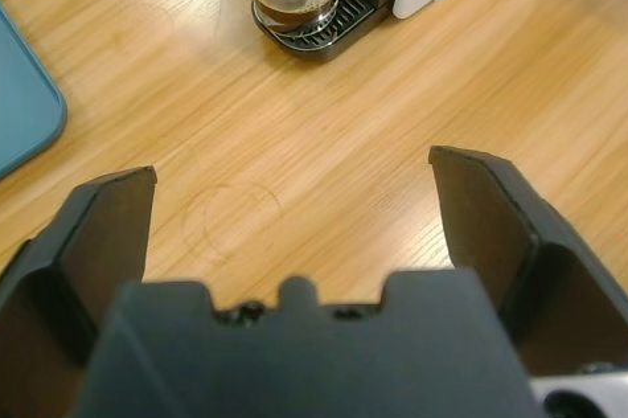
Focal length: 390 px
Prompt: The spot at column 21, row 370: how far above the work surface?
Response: 206 mm

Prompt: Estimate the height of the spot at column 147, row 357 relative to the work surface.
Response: 226 mm

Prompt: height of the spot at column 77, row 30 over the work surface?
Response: 0 mm

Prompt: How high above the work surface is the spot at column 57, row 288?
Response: 203 mm

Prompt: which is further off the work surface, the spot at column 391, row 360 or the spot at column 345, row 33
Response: the spot at column 391, row 360

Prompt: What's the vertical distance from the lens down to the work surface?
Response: 279 mm

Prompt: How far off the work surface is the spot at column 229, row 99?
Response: 0 mm

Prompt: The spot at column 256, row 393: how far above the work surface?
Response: 229 mm

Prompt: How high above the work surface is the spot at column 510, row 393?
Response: 230 mm

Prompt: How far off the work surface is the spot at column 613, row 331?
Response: 210 mm

